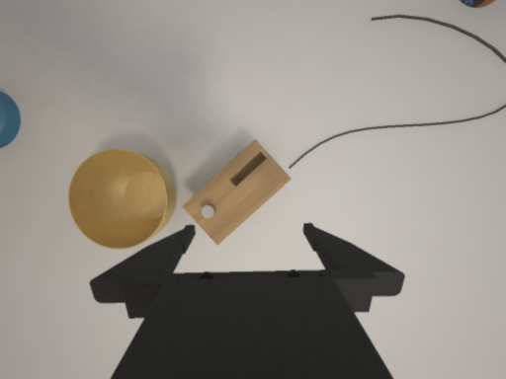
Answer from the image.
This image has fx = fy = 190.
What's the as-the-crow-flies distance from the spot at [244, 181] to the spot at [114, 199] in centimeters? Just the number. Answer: 19.9
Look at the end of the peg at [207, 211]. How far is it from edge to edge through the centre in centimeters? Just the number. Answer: 1.4
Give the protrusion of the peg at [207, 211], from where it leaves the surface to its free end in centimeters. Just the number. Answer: 1.4
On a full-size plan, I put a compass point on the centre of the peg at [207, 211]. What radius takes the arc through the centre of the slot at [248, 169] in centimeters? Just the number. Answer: 6.4
